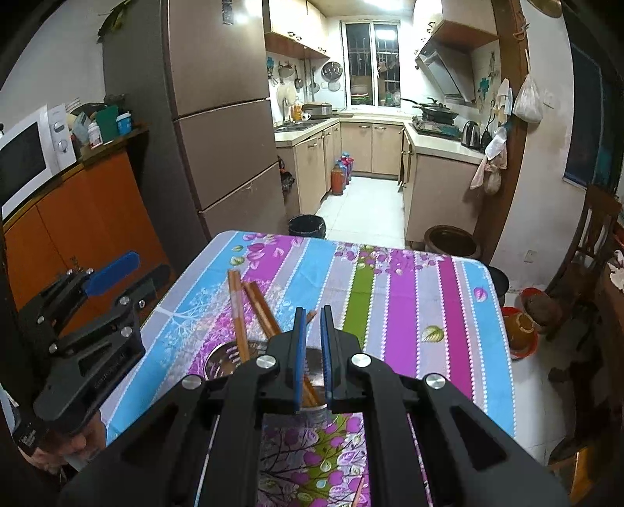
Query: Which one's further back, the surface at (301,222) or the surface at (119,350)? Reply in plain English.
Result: Looks like the surface at (301,222).
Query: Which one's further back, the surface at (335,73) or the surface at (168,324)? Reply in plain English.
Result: Looks like the surface at (335,73).
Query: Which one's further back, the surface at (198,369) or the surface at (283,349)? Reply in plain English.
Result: Looks like the surface at (198,369).
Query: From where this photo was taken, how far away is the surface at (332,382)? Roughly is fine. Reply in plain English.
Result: I'd estimate 3 in.
